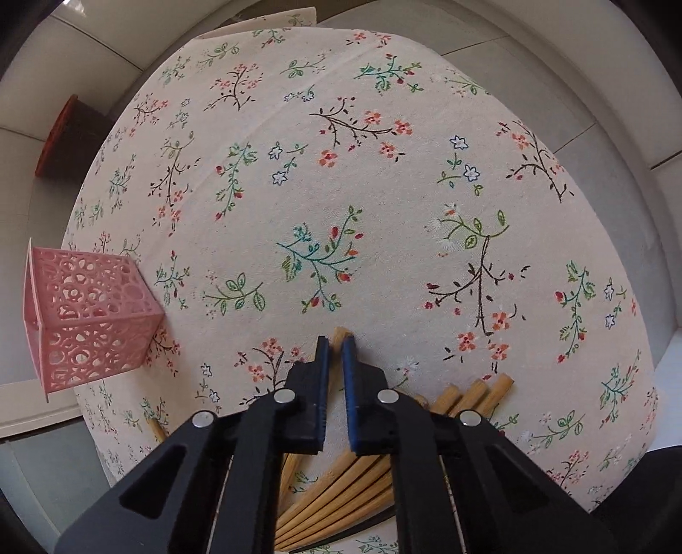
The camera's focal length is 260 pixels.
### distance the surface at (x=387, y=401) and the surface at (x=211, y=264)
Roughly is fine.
~126 millimetres

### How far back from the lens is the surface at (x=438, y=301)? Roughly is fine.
It's about 117 millimetres away.

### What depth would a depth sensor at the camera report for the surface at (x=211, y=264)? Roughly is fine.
148 millimetres, roughly.

